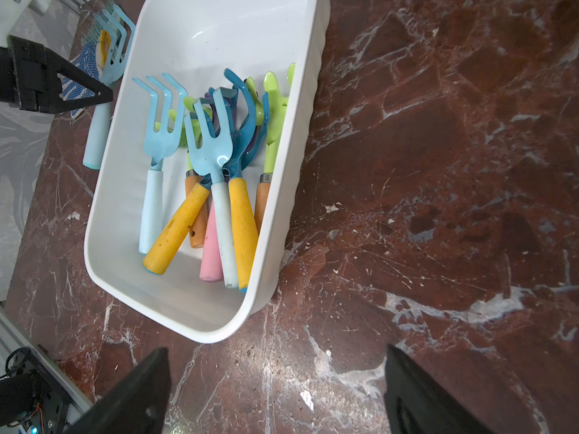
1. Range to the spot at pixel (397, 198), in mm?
~213 millimeters
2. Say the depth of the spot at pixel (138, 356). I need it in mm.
~310 millimeters
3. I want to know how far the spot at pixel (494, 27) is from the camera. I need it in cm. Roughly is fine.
~20 centimeters
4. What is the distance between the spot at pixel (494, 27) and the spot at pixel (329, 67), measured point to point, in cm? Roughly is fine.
~13 centimeters
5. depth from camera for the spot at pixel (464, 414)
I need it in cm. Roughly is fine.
~6 centimeters
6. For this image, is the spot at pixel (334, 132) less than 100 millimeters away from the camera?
No
